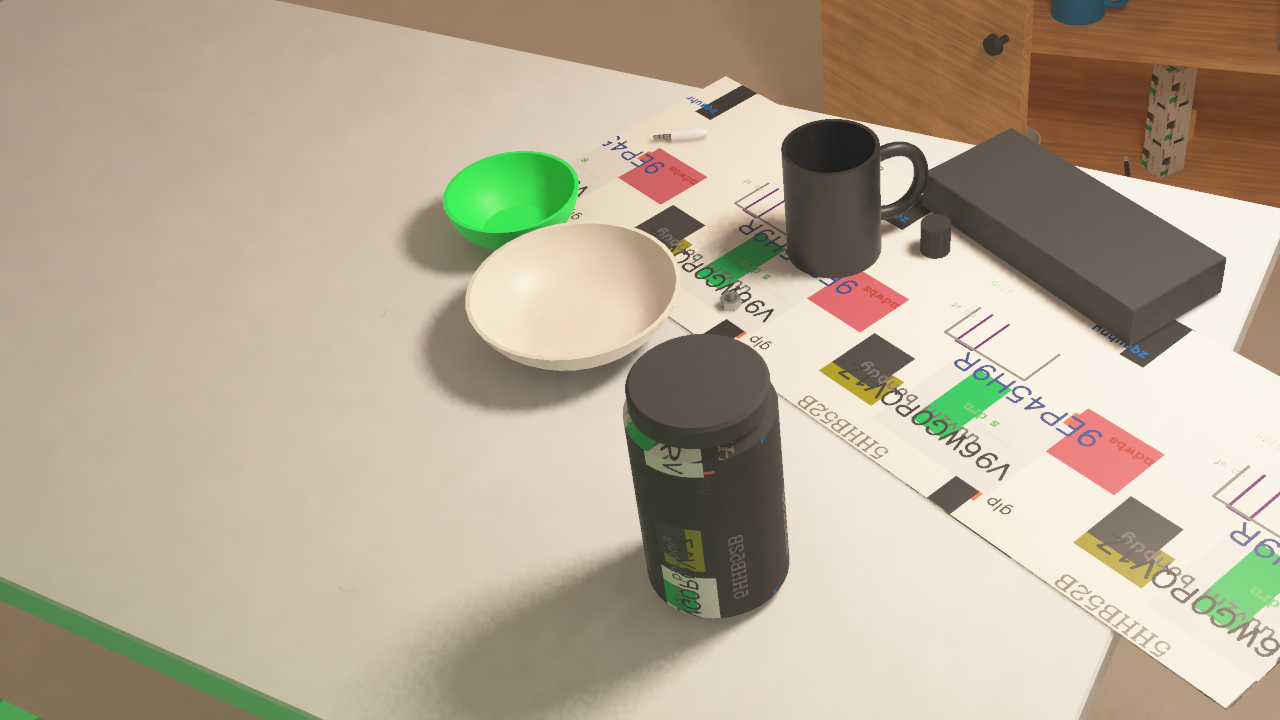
the bowl @ (510,196) distance from lens:
121.9 cm
the cap @ (935,236) ↔ the box @ (1074,235) distance:
9.2 cm
more remote of the box @ (1074,235) and point (709,447):
The box @ (1074,235)
the nut @ (732,298) range from camera:
111.3 cm
